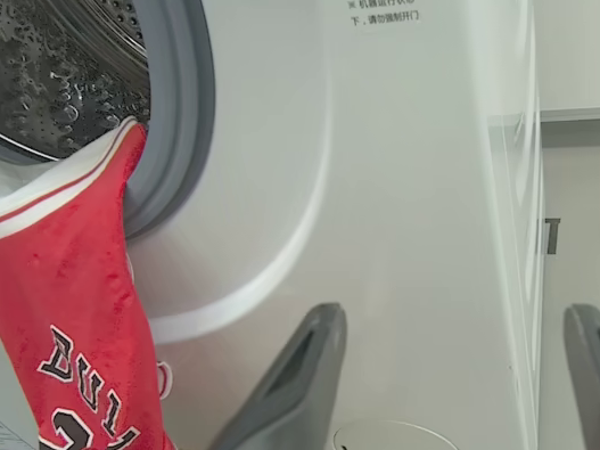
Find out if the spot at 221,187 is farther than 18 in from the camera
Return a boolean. False
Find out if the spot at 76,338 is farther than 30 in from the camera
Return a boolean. False
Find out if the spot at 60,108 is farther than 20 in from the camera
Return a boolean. True
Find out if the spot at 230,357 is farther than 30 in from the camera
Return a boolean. False
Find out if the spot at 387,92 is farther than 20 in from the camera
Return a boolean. False
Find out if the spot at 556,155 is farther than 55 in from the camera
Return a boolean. False
